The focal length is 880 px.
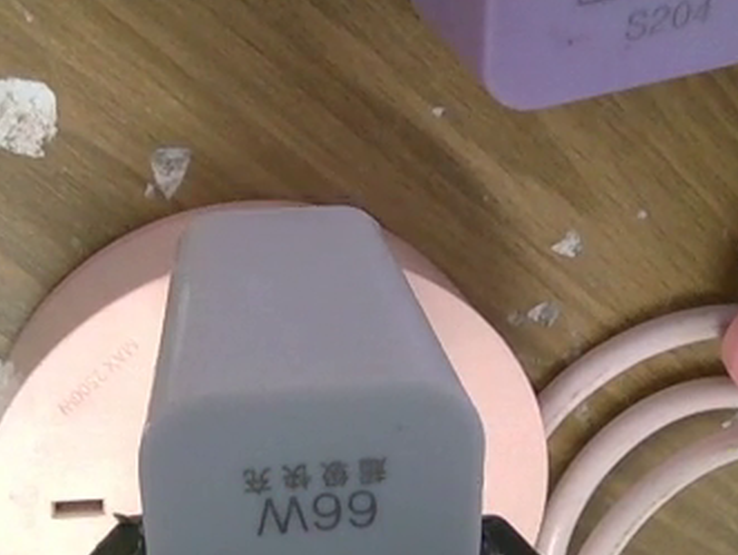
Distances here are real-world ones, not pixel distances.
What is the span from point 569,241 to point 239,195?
68 millimetres

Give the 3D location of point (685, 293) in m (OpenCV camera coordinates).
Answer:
(0.068, 0.003, 0.192)

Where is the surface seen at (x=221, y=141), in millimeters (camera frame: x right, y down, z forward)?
(-26, -24, 154)

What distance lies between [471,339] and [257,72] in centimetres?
5.9

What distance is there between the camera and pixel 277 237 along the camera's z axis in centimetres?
10.8

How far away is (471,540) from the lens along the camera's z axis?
74 millimetres

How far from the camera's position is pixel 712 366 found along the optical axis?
201 mm

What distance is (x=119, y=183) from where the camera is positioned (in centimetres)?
15.2

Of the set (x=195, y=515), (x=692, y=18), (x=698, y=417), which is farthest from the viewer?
(x=698, y=417)

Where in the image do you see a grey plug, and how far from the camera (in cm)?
(302,388), 6.8 cm

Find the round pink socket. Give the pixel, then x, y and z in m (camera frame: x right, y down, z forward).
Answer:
(59, 388), at (-0.048, 0.017, 0.132)

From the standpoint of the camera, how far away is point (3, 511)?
136 mm

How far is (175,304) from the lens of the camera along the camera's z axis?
90 mm

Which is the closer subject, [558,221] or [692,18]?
[692,18]

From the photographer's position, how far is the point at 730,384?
197mm

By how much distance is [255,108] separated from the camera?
0.504 ft

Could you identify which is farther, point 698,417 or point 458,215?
point 698,417

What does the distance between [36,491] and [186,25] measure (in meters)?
0.080

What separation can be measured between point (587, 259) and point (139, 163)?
3.62 inches
